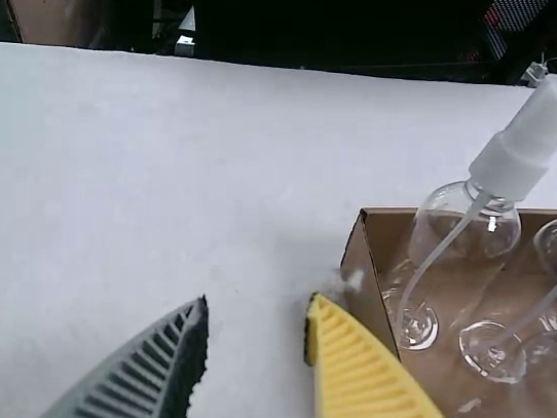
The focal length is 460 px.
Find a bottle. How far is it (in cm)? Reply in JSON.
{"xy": [467, 225], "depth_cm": 19.2}
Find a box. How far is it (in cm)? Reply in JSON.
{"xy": [472, 400], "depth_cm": 23.4}
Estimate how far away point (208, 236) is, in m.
0.294
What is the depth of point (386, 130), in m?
0.374
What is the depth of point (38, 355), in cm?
23.3
